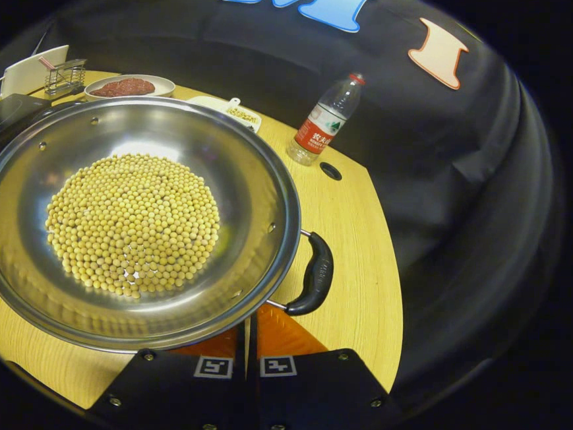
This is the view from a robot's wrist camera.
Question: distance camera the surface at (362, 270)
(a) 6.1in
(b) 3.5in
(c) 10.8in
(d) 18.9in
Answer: (c) 10.8in

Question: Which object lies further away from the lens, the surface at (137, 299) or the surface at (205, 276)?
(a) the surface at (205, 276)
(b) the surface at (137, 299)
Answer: (a) the surface at (205, 276)

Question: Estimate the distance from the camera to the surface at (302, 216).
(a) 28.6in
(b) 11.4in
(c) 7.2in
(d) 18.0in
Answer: (b) 11.4in

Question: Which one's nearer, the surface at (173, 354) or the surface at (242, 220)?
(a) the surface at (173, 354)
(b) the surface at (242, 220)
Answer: (a) the surface at (173, 354)

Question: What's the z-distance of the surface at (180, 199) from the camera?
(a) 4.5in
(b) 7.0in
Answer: (b) 7.0in

